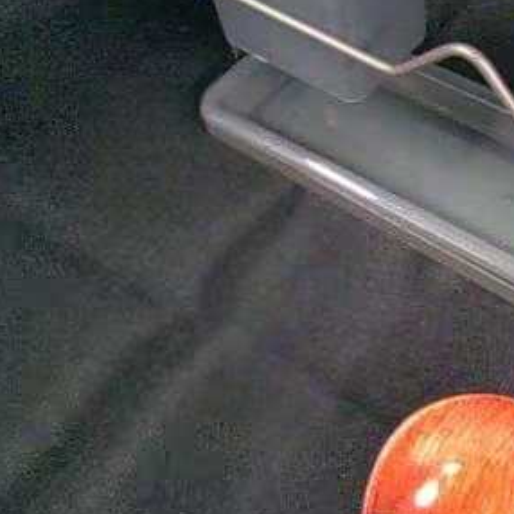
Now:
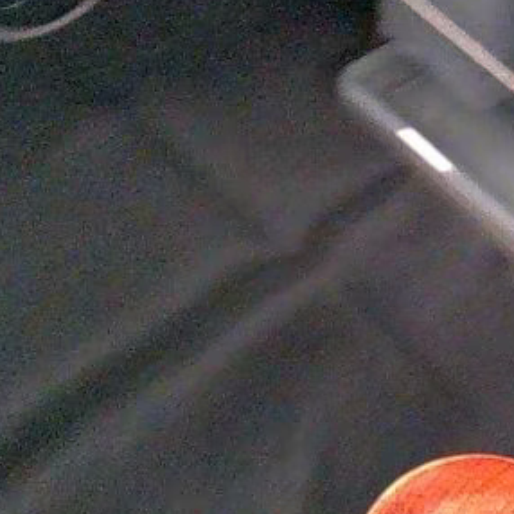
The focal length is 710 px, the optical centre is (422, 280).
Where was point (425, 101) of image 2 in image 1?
[299, 109]
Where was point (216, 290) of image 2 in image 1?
[110, 378]
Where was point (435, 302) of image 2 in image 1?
[359, 329]
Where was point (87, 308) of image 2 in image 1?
out of view
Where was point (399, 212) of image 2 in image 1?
[297, 239]
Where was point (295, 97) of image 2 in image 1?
[155, 141]
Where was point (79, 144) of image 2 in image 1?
out of view
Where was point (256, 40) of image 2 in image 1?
[98, 89]
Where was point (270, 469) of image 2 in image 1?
out of view
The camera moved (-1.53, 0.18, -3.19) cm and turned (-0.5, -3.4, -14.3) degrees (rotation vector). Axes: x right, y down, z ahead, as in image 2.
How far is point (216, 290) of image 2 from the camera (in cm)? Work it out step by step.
In image 1: (110, 378)
Lens distortion: small
With the camera's turn undone = (110, 378) rotated by (0.5, 3.4, 14.3) degrees = (146, 297)
Disparity in x = 146 - 216 = -70 px
Pixels from centre = 146 - 422 = -276 px
Depth = (focal length * move right - pixels from centre * move ahead) / disparity = (710 * (-1.53) - (-276) * (-3.19)) / (-70) = (-1086.3 - 880.44) / (-70) = -1966.74 / (-70) = 28.1 cm
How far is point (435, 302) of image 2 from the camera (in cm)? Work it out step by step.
In image 1: (359, 329)
Lens distortion: small
With the camera's turn undone = (359, 329) rotated by (0.5, 3.4, 14.3) degrees = (392, 311)
Disparity in x = 392 - 435 = -43 px
Pixels from centre = 392 - 422 = -30 px
Depth = (focal length * move right - pixels from centre * move ahead) / disparity = (710 * (-1.53) - (-30) * (-3.19)) / (-43) = (-1086.3 - 95.7) / (-43) = -1182 / (-43) = 27.5 cm
